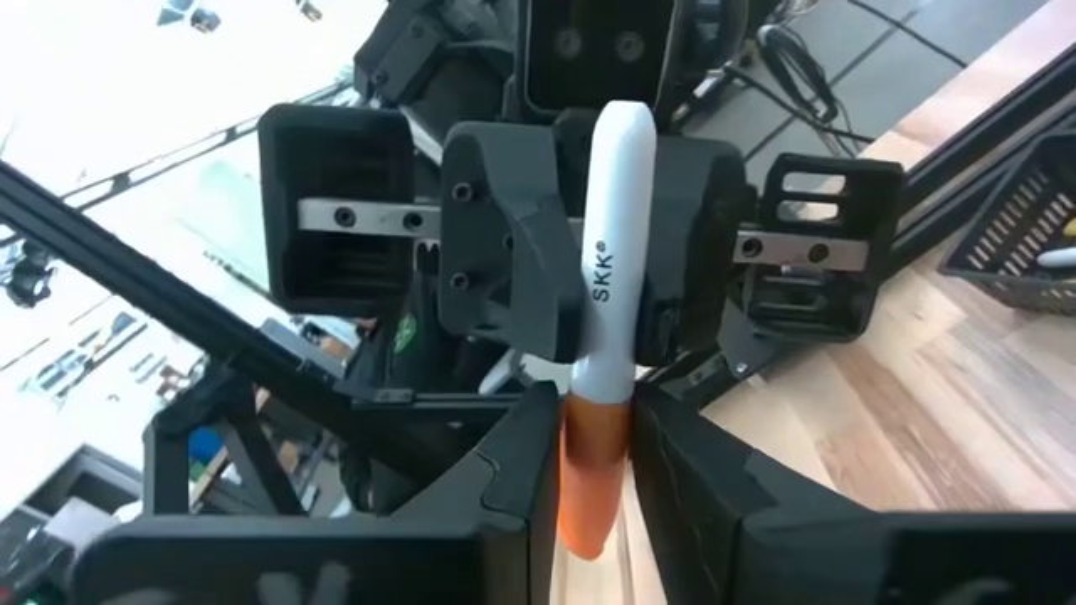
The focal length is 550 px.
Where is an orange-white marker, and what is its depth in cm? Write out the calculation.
Location: (596, 429)
Opposite edges: (582, 556), (629, 103)
Apparent size = √((629 − 582)² + (556 − 103)²) = 455 px
Actual size ≈ 8.4 cm
Depth = focal length × actual size ÷ apparent size = 550 × 8.4 ÷ 455 = 10.2 cm
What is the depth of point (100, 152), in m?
3.154
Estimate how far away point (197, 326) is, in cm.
46.6
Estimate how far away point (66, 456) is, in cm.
411.6
